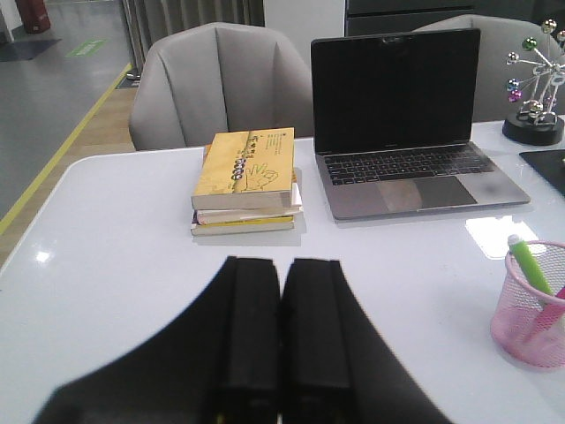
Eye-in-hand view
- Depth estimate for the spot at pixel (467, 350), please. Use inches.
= 18.0
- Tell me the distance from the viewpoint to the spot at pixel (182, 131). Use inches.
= 43.4
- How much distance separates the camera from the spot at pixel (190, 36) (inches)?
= 42.6
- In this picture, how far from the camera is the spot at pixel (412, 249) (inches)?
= 23.4
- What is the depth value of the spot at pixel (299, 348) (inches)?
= 3.1
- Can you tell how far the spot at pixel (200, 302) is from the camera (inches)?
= 3.6
